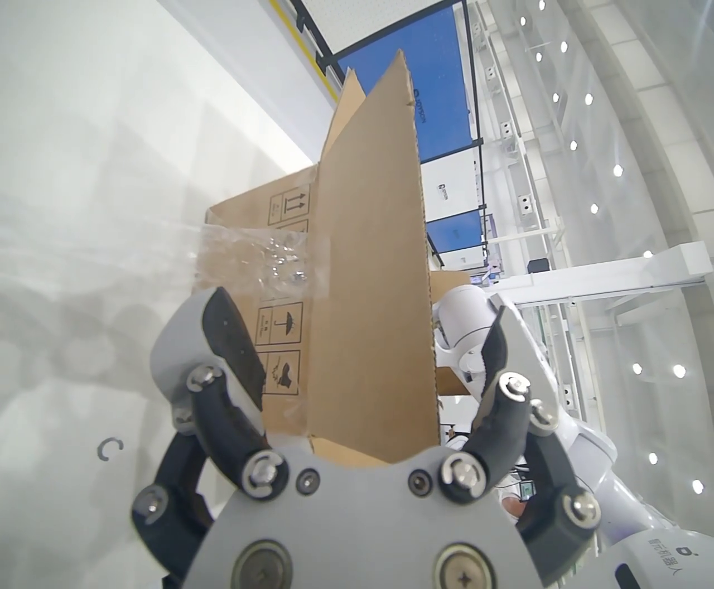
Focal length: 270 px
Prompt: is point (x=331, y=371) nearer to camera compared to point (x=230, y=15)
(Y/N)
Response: Y.

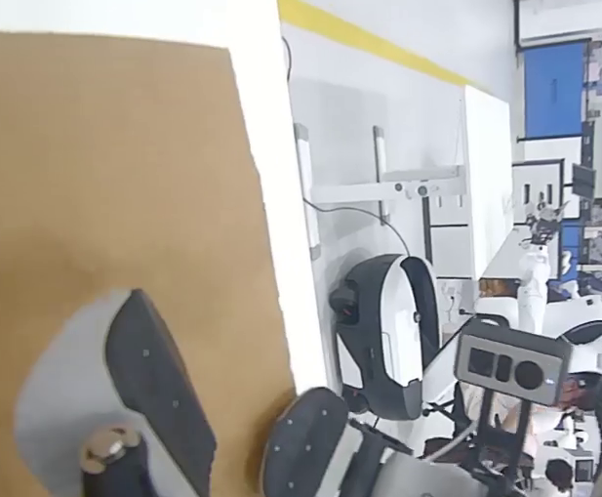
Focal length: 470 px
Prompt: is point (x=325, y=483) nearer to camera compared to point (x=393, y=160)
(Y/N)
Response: Y.

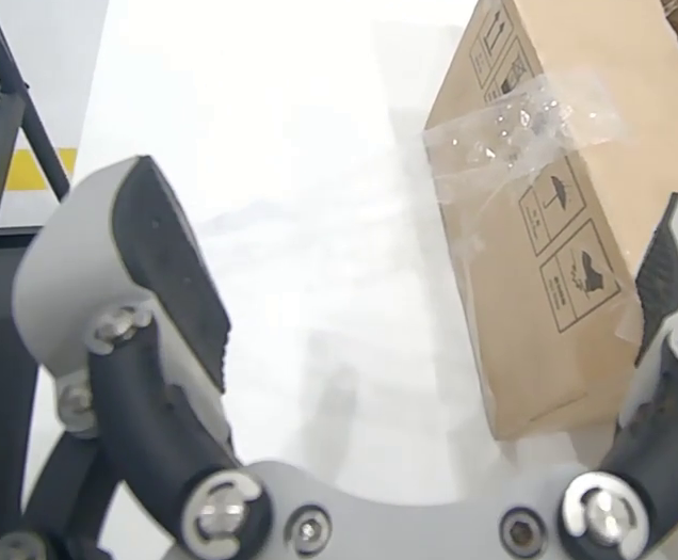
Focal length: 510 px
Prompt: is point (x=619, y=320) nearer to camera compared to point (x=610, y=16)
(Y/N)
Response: Y.

